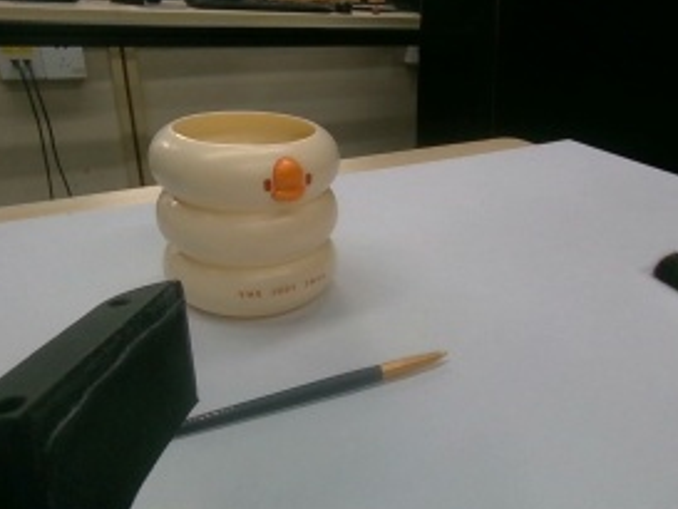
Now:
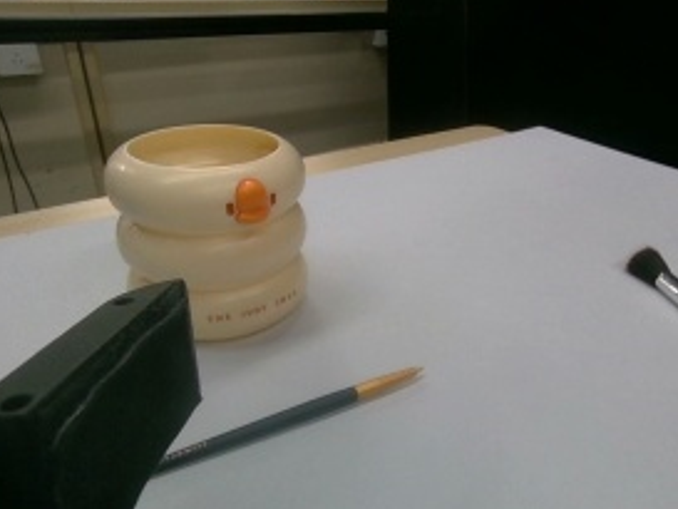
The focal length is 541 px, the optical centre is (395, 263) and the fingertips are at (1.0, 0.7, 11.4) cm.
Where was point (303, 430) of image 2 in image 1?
[327, 403]
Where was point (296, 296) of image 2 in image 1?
[325, 280]
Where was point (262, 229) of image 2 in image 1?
[296, 209]
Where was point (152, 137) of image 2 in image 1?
[195, 119]
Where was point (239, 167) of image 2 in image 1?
[278, 147]
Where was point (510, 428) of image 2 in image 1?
[531, 413]
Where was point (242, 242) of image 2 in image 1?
[276, 220]
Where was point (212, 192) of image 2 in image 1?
[251, 168]
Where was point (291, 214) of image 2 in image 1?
[324, 198]
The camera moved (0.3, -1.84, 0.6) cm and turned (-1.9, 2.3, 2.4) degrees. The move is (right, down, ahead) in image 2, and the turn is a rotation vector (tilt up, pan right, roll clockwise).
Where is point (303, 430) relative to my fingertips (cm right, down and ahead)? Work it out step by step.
Same point in image 1: (327, 403)
Lens distortion: small
Corrected for the turn = (327, 403) rotated by (1.9, -2.3, -2.4) degrees = (311, 388)
Disparity in y = 388 - 430 = -42 px
Pixels from centre = 388 - 263 = 125 px
Depth = (focal length * move down - pixels from centre * move ahead) / disparity = (541 * (-1.84) - 125 * 0.6) / (-42) = (-995.44 - 75) / (-42) = -1070.44 / (-42) = 25.5 cm
Right of the camera = (x - centre x) * depth / focal length = (303 - 395) * 25.5 / 541 = -4.3 cm
Down from the camera = (y - centre y) * depth / focal length = (430 - 263) * 25.5 / 541 = 7.9 cm
Offset = (right, down, depth) - fingertips = (-4.3, 7.9, 25.5) - (1.0, 0.7, 11.4) = (-5.3, 7.2, 14.1) cm
Between the fingers? no
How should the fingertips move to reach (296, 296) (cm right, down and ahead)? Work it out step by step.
Same point in image 1: (325, 280)
Lens distortion: small
Corrected for the turn = (325, 280) rotated by (1.9, -2.3, -2.4) degrees = (303, 265)
Disparity in y = 265 - 296 = -31 px
Pixels from centre = 265 - 263 = 2 px
Depth = (focal length * move down - pixels from centre * move ahead) / disparity = (541 * (-1.84) - 2 * 0.6) / (-31) = (-995.44 - 1.2) / (-31) = -996.64 / (-31) = 32.1 cm
Right of the camera = (x - centre x) * depth / focal length = (296 - 395) * 32.1 / 541 = -5.9 cm
Down from the camera = (y - centre y) * depth / focal length = (296 - 263) * 32.1 / 541 = 2.0 cm
Offset = (right, down, depth) - fingertips = (-5.9, 2.0, 32.1) - (1.0, 0.7, 11.4) = (-6.9, 1.3, 20.7) cm
Between the fingers? no
